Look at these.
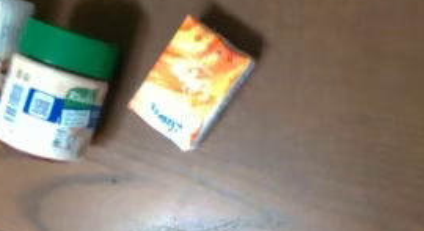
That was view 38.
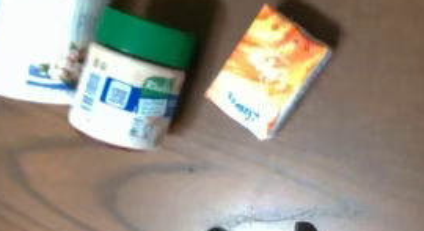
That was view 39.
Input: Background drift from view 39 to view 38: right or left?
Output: Left.
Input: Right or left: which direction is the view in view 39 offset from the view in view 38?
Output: Left.
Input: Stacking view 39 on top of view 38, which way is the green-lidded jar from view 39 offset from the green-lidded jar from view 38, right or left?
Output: Right.
